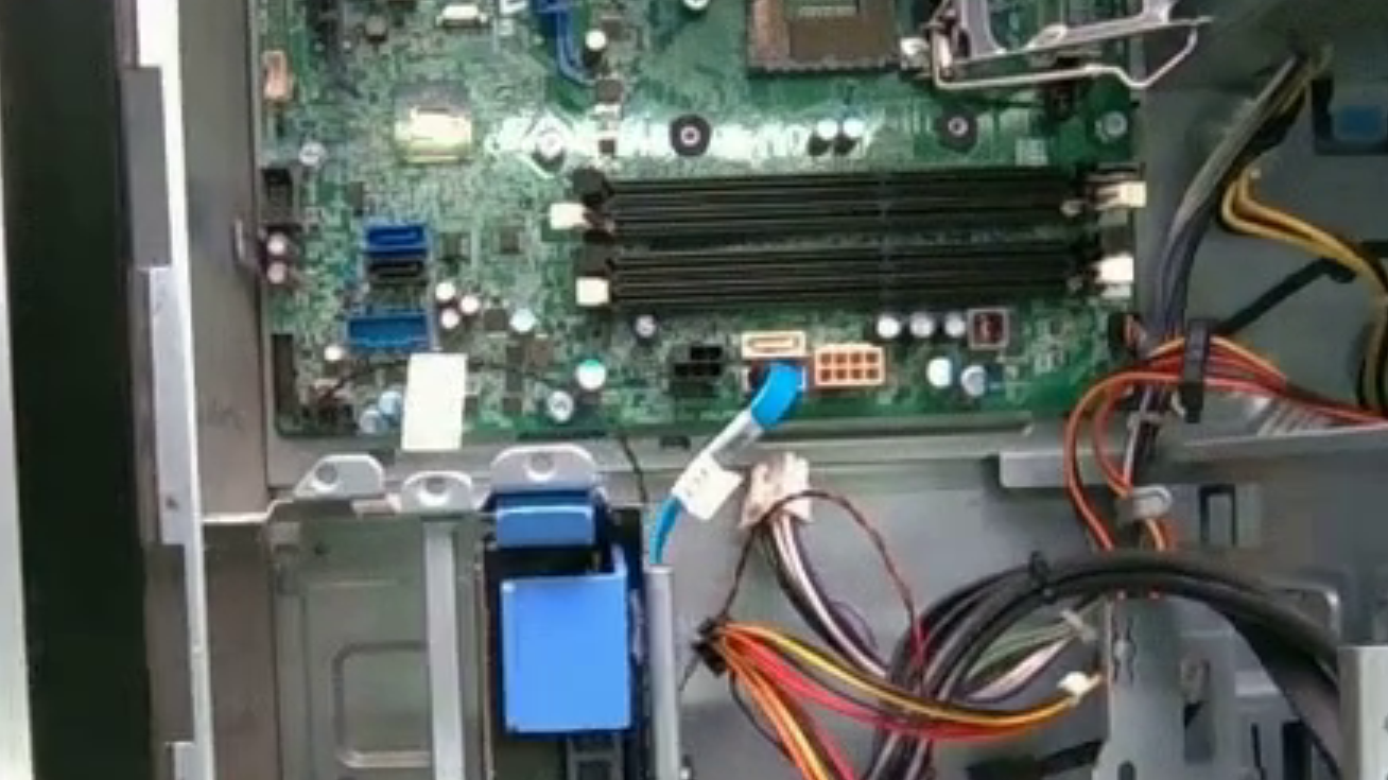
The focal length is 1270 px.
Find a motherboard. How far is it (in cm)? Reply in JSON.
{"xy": [625, 132], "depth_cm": 35.2}
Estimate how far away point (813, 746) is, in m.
0.302
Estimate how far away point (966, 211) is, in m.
0.348
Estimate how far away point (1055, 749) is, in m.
0.369
